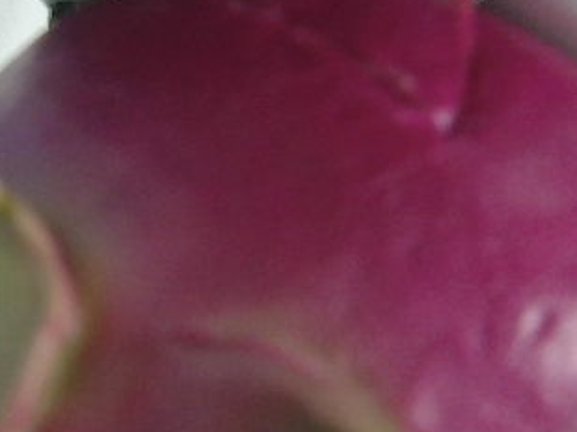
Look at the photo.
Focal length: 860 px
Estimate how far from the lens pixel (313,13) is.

7.0 cm

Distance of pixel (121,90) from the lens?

6.8 cm

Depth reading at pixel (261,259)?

6.3 cm

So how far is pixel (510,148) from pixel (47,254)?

3.6 cm

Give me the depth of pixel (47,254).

6.3 cm

